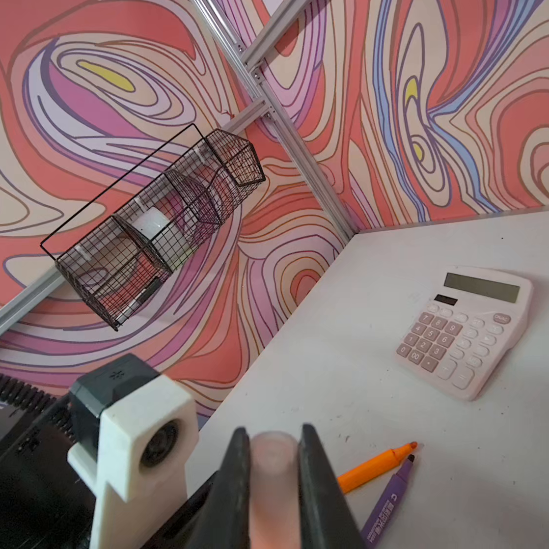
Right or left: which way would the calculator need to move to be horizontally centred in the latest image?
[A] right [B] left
[B] left
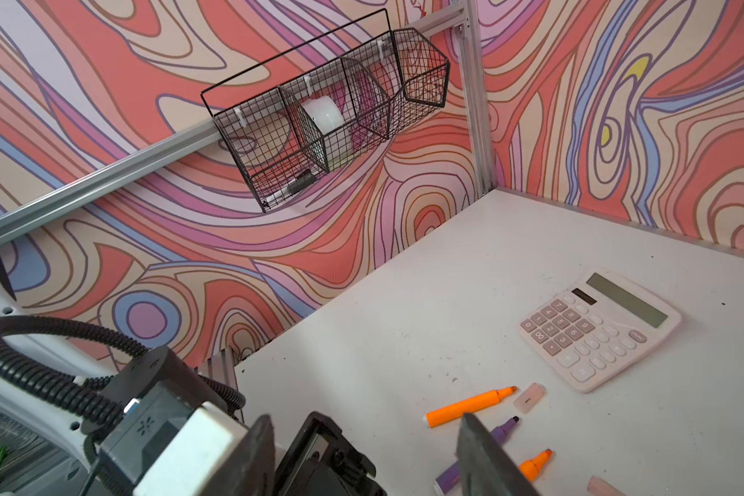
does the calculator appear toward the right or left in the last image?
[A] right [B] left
[A] right
